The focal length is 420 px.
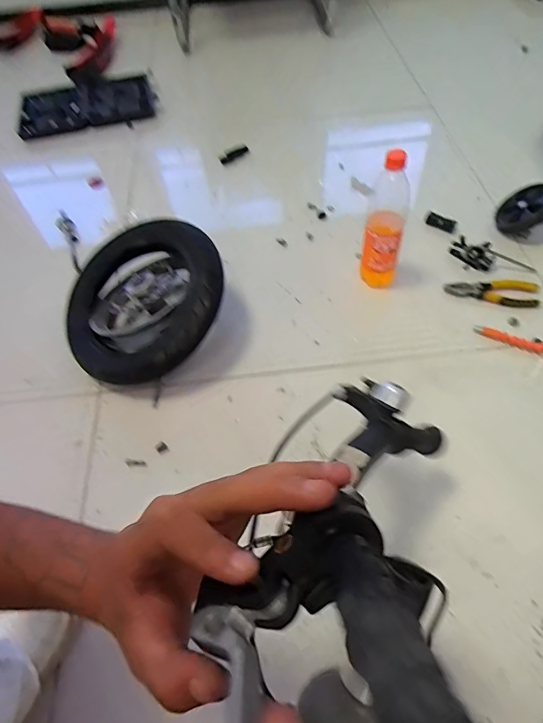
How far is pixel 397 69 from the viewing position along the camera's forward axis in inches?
71.21

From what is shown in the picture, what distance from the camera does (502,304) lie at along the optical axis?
754 millimetres

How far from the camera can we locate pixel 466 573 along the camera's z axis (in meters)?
0.532

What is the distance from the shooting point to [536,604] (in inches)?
20.03

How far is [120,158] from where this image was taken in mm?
1255

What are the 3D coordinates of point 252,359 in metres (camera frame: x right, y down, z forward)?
(-0.033, -0.003, 0.729)

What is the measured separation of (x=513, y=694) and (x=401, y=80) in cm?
214.9

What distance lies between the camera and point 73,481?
66.1cm

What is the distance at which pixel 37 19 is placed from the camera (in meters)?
1.598

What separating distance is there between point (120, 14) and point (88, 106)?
2.364 ft

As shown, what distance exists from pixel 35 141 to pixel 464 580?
1433 mm

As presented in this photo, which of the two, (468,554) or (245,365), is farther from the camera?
(245,365)

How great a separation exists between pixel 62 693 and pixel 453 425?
0.615 meters

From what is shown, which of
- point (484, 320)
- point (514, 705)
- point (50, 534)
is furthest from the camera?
point (484, 320)

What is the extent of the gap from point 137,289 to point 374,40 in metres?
1.608

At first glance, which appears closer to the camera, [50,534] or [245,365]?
[50,534]

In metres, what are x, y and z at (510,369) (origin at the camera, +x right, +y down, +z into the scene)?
(0.385, 0.013, 0.684)

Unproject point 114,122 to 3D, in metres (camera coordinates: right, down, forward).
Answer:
(-0.456, -0.695, 1.232)

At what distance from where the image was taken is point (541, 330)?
0.718m

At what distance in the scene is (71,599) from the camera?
25.3cm

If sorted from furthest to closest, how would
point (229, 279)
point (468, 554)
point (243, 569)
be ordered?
point (229, 279) → point (468, 554) → point (243, 569)

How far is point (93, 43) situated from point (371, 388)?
1.822 m

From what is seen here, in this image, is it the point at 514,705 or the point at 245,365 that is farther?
the point at 245,365
